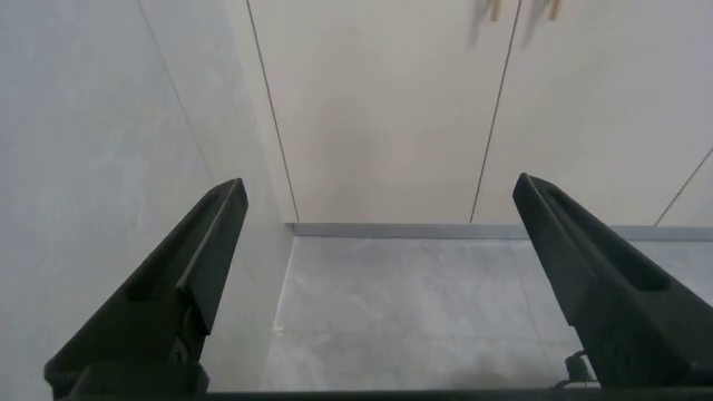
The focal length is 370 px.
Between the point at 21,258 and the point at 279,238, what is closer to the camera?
the point at 21,258

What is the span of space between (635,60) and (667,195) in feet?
1.027

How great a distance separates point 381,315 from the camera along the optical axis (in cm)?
75.0

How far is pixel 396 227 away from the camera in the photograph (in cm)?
84.6

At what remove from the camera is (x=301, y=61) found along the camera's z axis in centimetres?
55.1

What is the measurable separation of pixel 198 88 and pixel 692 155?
0.790m

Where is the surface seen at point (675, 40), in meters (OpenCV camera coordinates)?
(0.436, -0.224, 0.494)

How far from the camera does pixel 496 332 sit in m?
0.718

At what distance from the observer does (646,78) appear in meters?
0.531

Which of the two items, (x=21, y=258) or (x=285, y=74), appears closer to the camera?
(x=21, y=258)

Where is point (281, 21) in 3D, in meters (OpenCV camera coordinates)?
(-0.104, -0.259, 0.514)

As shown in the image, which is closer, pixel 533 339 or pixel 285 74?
pixel 285 74

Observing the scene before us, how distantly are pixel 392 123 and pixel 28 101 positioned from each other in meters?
0.461

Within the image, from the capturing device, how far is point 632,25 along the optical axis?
48.3 cm

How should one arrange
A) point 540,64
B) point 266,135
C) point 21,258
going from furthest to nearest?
point 266,135 → point 540,64 → point 21,258

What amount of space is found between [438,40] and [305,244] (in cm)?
53.2

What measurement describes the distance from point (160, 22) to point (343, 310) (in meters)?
0.586

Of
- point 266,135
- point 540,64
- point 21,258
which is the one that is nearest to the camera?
point 21,258

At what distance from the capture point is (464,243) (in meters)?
0.850

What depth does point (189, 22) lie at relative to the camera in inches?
17.00

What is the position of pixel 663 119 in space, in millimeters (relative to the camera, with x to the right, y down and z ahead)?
(489, -135, 575)

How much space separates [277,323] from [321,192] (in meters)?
0.287

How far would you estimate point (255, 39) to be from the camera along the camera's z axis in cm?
53.3
